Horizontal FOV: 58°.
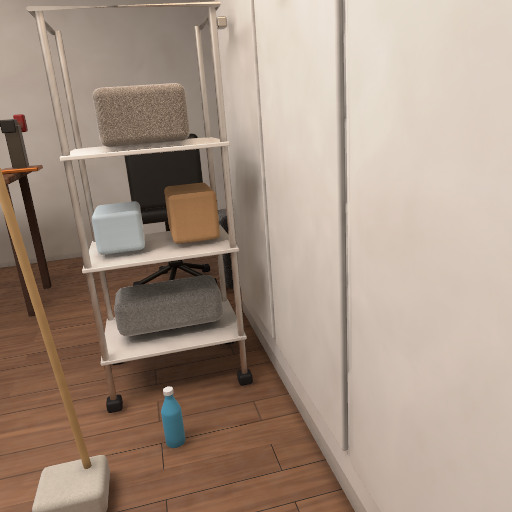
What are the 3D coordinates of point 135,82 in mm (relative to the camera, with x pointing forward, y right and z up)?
(3693, -970, 1397)

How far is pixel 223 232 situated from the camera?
2.009 m

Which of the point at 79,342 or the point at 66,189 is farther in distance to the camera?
the point at 66,189

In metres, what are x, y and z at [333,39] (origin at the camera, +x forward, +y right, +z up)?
(0.971, 0.164, 0.458)

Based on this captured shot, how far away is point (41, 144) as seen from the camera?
3653 millimetres

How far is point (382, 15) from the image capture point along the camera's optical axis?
777 millimetres

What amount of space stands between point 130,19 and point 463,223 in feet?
11.953

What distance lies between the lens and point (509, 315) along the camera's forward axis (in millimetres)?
590

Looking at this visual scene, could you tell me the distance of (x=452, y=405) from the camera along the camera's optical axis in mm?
740

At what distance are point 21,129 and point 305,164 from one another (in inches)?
94.93

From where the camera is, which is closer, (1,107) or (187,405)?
(187,405)

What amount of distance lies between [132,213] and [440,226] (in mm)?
1281

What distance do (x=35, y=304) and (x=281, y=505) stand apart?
906 millimetres

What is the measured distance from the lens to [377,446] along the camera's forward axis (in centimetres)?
104.8

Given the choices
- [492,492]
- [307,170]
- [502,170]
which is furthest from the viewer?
[307,170]

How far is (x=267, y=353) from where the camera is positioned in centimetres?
216.7

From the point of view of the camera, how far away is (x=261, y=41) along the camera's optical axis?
1482 mm

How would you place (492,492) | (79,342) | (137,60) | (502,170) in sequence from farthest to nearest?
(137,60), (79,342), (492,492), (502,170)

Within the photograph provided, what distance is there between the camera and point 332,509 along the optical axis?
132.3 centimetres

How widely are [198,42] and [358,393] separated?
1.517 meters

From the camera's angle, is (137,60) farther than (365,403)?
Yes

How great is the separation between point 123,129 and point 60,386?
87.2cm

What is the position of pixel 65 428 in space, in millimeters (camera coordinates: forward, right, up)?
(1760, -731, -662)
